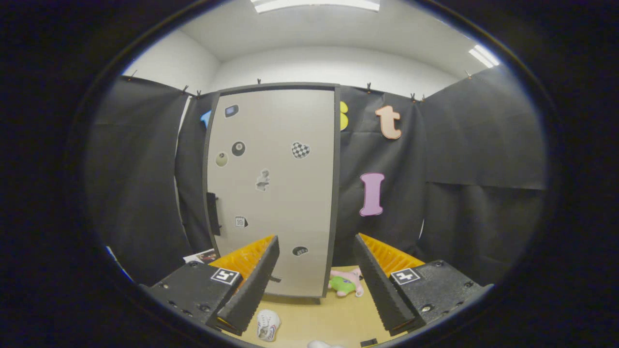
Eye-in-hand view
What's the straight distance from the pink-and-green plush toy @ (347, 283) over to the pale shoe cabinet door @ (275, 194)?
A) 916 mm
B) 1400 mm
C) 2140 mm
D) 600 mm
D

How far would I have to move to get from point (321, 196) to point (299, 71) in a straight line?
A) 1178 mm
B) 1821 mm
A

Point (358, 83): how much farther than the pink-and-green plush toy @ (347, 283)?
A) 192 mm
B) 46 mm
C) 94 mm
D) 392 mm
D

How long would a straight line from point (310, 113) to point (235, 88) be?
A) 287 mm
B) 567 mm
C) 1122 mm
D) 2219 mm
A

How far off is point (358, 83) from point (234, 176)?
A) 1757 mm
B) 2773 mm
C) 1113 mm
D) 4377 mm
C

